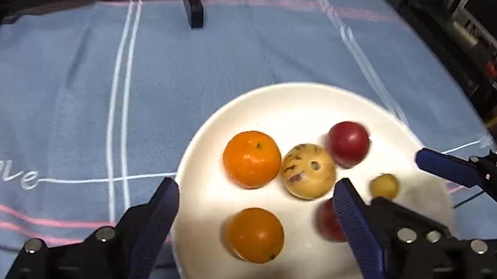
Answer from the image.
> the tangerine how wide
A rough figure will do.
4 centimeters.
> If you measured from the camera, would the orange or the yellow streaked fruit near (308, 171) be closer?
The orange.
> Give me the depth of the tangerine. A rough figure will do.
19 centimeters.
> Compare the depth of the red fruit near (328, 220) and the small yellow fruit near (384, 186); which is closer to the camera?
The red fruit.
